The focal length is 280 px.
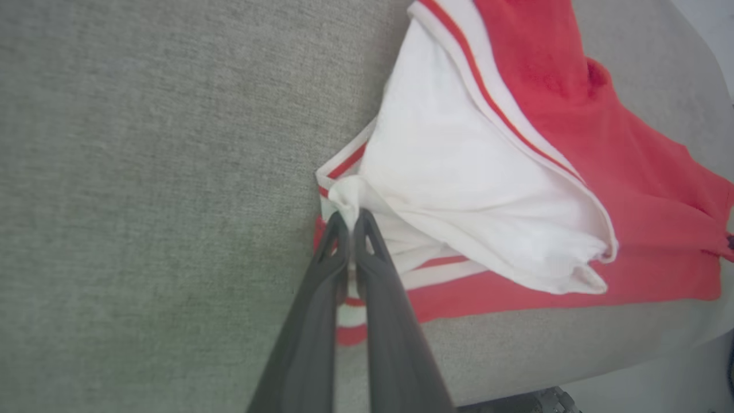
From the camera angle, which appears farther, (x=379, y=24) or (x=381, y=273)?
(x=379, y=24)

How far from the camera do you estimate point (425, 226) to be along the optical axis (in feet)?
0.404

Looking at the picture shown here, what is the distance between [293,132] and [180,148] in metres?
0.042

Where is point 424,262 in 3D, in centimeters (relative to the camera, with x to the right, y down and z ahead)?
(2.8, 3.2, 13.6)

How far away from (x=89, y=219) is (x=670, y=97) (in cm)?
41.7

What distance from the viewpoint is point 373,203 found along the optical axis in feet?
0.379

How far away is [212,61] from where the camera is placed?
0.106 m

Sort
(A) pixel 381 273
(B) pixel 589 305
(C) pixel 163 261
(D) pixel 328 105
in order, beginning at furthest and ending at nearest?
(B) pixel 589 305, (D) pixel 328 105, (C) pixel 163 261, (A) pixel 381 273

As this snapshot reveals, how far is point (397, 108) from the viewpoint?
0.127 meters

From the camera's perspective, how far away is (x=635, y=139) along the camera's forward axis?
0.209 m

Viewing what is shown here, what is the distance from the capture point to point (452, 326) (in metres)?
0.153

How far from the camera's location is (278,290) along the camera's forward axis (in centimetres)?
11.5

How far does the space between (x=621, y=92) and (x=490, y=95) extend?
15.0cm

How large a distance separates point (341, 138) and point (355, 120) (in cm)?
1.1

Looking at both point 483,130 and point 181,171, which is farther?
point 483,130

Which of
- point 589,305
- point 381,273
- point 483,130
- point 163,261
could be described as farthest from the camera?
point 589,305

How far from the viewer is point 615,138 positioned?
194 millimetres

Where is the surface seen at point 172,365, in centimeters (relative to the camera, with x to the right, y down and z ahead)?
(-7.1, 6.3, 10.1)

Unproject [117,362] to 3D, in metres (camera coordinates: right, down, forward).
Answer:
(-0.087, 0.058, 0.094)

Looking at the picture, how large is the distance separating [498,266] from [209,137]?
146 millimetres

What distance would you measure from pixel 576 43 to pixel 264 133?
0.598ft

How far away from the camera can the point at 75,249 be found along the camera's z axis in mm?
90

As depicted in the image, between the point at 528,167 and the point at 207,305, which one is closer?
the point at 207,305
